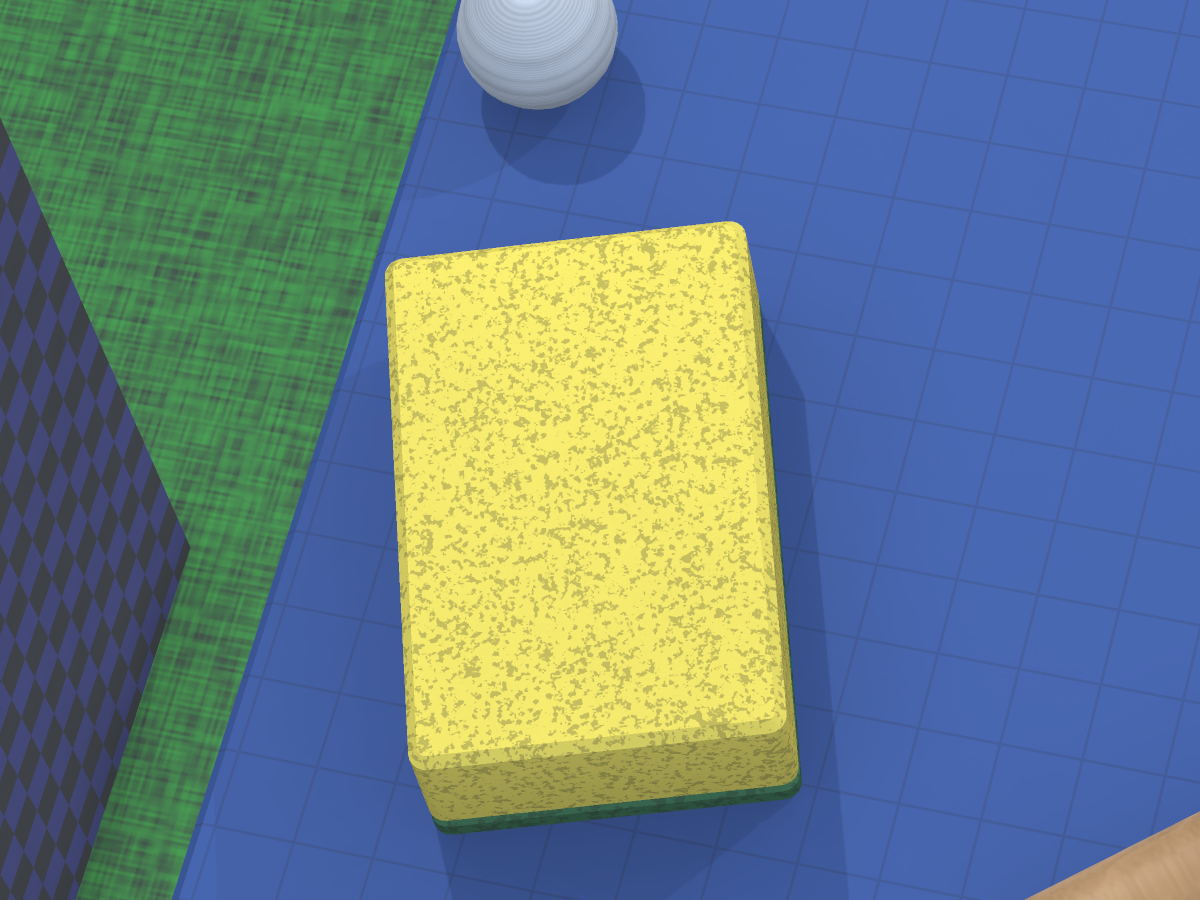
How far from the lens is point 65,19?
1.878 metres

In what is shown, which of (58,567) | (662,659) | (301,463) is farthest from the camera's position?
(301,463)

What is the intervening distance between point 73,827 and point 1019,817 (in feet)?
2.365

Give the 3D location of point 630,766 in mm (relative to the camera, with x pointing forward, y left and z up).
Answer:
(1024, -6, -60)

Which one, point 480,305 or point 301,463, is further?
point 301,463

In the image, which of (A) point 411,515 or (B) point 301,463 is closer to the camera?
(A) point 411,515

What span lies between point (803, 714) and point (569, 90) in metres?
0.143

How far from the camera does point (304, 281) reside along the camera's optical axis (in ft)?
5.966

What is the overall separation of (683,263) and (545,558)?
6.8 centimetres

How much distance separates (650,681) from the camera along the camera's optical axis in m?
1.020

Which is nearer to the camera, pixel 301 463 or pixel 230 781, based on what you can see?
pixel 230 781

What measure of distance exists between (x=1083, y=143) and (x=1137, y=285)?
0.035 m

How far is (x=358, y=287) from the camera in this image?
1815 mm

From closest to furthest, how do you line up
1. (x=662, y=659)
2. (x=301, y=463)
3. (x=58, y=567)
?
1. (x=662, y=659)
2. (x=58, y=567)
3. (x=301, y=463)

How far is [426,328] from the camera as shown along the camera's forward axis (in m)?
1.060

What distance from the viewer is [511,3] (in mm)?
1094

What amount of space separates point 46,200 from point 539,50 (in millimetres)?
772

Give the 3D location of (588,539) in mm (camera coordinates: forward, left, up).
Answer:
(1035, 2, -17)

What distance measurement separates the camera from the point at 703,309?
3.459 ft

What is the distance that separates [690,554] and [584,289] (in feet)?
0.206

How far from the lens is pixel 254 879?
1.050 meters

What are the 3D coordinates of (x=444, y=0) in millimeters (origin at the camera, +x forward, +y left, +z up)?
(1862, 54, 156)

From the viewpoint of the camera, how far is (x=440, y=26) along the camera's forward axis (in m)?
1.857
